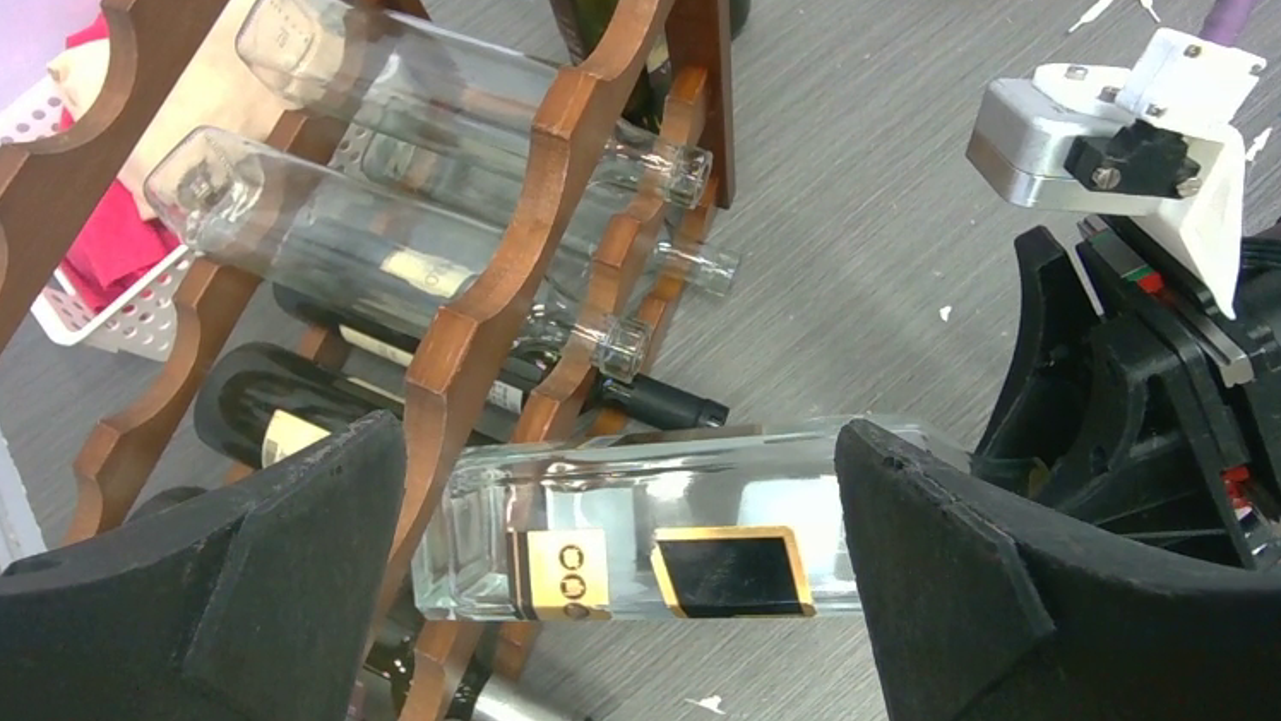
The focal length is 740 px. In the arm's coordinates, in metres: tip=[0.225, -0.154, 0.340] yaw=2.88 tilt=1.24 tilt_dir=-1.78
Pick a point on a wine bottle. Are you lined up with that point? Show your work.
Wine bottle: pixel (658, 523)
Where the gripper would land if lowered straight down: (673, 510)
Offset right in the image ≈ -0.006 m
Offset up in the image ≈ -0.005 m
Image right, in the arm's axes = (cos(yaw), sin(yaw)) = (cos(2.88), sin(2.88)) = (-0.966, 0.259)
Image up, in the arm's axes = (-sin(yaw), cos(yaw)) = (-0.259, -0.966)
Move = offset right * image right + offset up * image up = -0.006 * (-0.966, 0.259) + (-0.005) * (-0.259, -0.966) = (0.007, 0.003) m
Goal = tip + move = (0.225, -0.154) + (0.007, 0.003) = (0.232, -0.151) m
Distance to move = sqrt(0.007^2 + 0.003^2) = 0.008 m
Lined up (within 0.02 m)? 0.008 < 0.02, so yes
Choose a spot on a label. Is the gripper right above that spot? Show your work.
Label: pixel (562, 569)
Where the gripper would land if lowered straight down: (673, 510)
Offset right in the image ≈ -0.041 m
Offset up in the image ≈ -0.019 m
Image right, in the arm's axes = (cos(yaw), sin(yaw)) = (cos(2.88), sin(2.88)) = (-0.966, 0.259)
Image up, in the arm's axes = (-sin(yaw), cos(yaw)) = (-0.259, -0.966)
Move = offset right * image right + offset up * image up = -0.041 * (-0.966, 0.259) + (-0.019) * (-0.259, -0.966) = (0.045, 0.008) m
Goal = tip + move = (0.225, -0.154) + (0.045, 0.008) = (0.270, -0.146) m
Distance to move = sqrt(0.045^2 + 0.008^2) = 0.046 m
Lined up (within 0.02 m)? 0.046 >= 0.02, so no
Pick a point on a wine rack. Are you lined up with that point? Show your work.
Wine rack: pixel (52, 172)
Where the gripper would land if lowered straight down: (673, 510)
Offset right in the image ≈ -0.243 m
Offset up in the image ≈ 0.132 m
Image right, in the arm's axes = (cos(yaw), sin(yaw)) = (cos(2.88), sin(2.88)) = (-0.966, 0.259)
Image up, in the arm's axes = (-sin(yaw), cos(yaw)) = (-0.259, -0.966)
Move = offset right * image right + offset up * image up = -0.243 * (-0.966, 0.259) + 0.132 * (-0.259, -0.966) = (0.201, -0.190) m
Goal = tip + move = (0.225, -0.154) + (0.201, -0.190) = (0.426, -0.344) m
Distance to move = sqrt(0.201^2 + (-0.190)^2) = 0.277 m
Lined up (within 0.02 m)? 0.277 >= 0.02, so no
